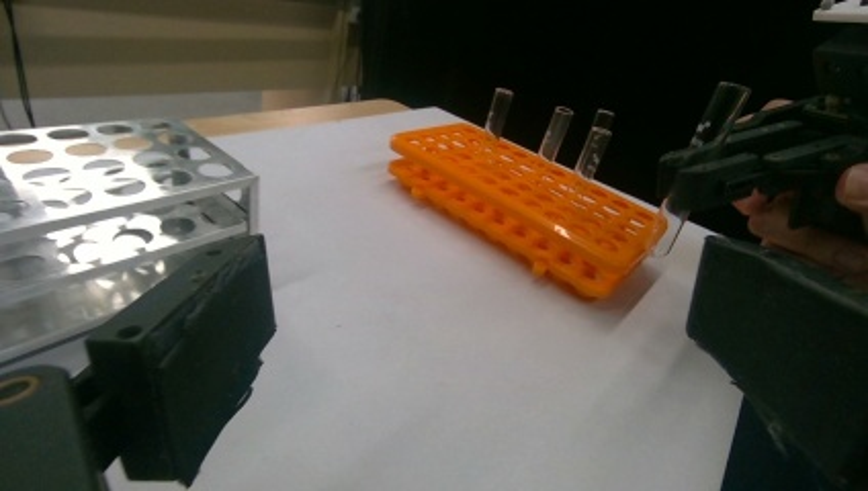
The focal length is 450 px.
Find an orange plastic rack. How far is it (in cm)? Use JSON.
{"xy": [559, 219], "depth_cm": 35.4}
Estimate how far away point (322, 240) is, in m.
0.344
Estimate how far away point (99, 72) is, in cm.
131.3
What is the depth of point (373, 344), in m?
0.266
